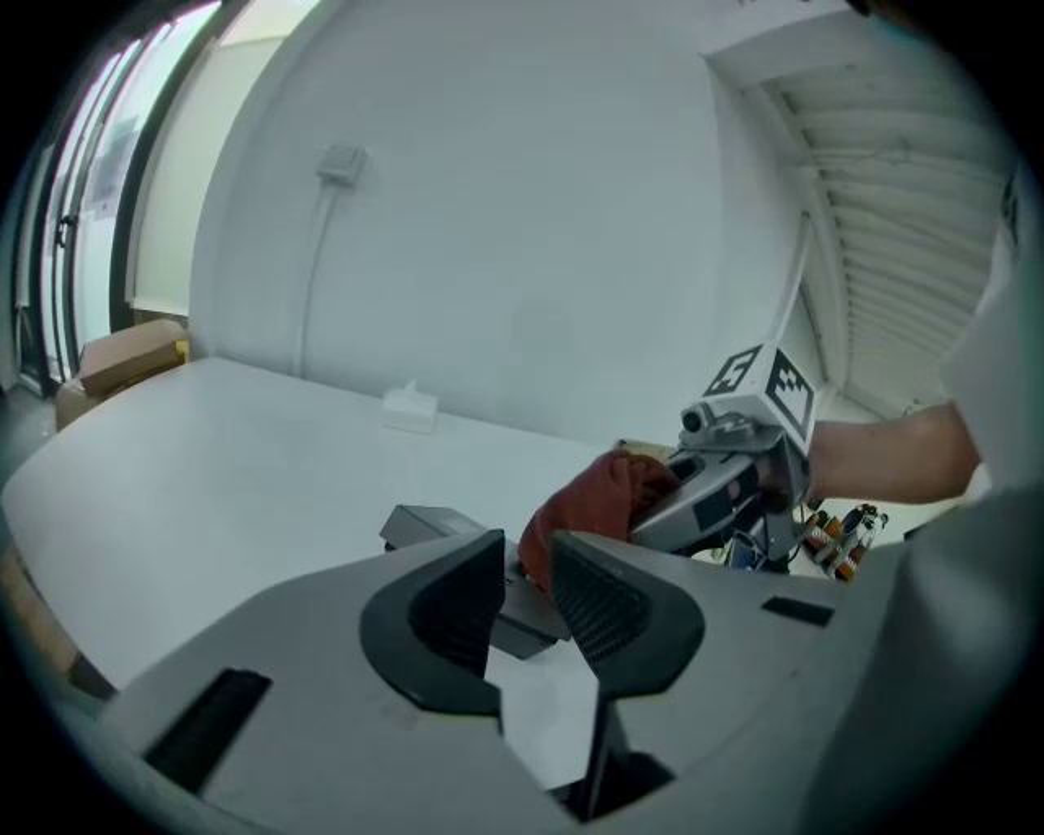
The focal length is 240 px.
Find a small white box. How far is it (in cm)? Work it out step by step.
Position in the image: (406, 406)
Edges: (381, 401), (436, 410)
Span in pixels = √((436 − 381)² + (410 − 401)²) = 56 px
Physical span ≈ 10.2 cm
Depth = focal length × physical span / span in pixels = 240 × 10.2 / 56 = 43.7 cm
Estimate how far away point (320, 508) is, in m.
0.237
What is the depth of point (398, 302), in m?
0.486
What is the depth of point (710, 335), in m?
0.817
